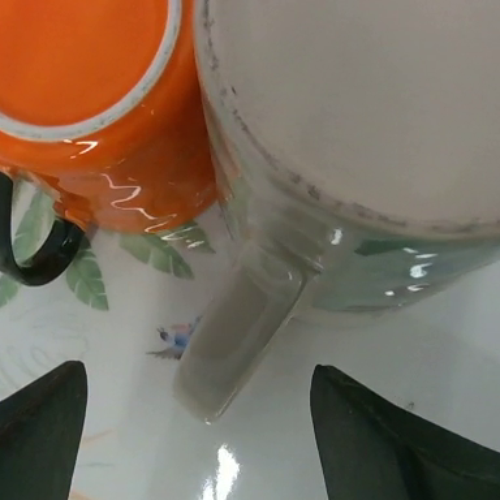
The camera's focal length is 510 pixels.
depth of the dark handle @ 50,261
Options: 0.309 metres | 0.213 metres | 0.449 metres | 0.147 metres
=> 0.213 metres
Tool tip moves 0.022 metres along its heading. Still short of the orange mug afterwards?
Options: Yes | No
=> Yes
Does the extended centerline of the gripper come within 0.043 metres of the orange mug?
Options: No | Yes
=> No
